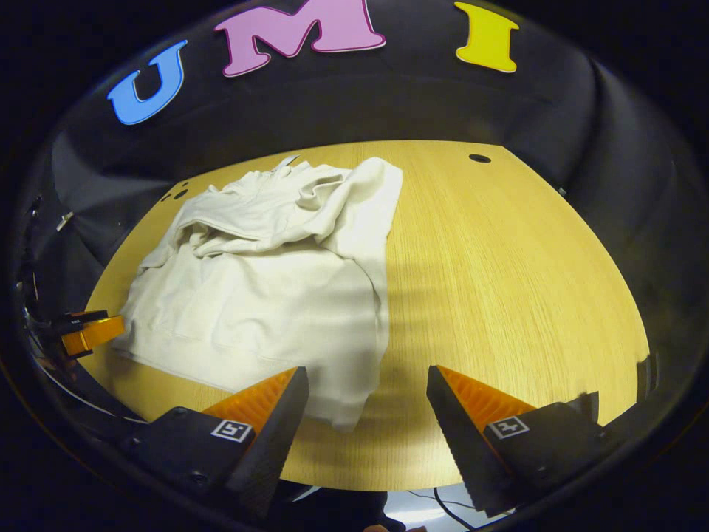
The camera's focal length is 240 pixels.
**Distance from camera: which is greater, the surface at <432, 255> or the surface at <163, 258>?**
the surface at <163, 258>

**Judging from the image, how far is the garment located at <260, 281> from the surface at <432, 255>? Report lengths in millimeters. A rough figure will do. Spell it out.**
two hundred fourteen millimetres

**Looking at this photo, is the garment located at <260, 281> farther from the camera than the surface at <182, 165>? True or false?**
false

**Who's closer to the camera, the surface at <506, 400> or the surface at <304, 447>?**
the surface at <506, 400>

**How far off is the surface at <251, 309> from the surface at <506, 400>? Report lengths in millimeters. A rough figure will do. Spell it out.**
two hundred fifty-two millimetres

